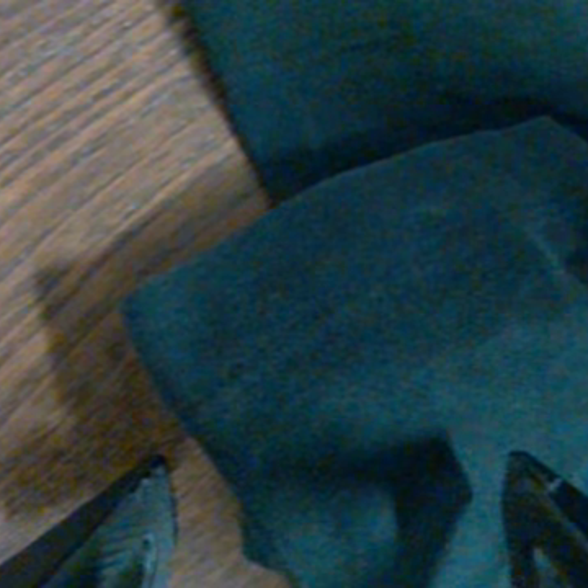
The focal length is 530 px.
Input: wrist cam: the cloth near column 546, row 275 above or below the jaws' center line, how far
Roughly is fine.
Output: up: 1 inch
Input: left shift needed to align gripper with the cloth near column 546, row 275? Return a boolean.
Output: false
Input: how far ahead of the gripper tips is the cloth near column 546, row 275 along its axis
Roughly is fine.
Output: approx. 1 inch
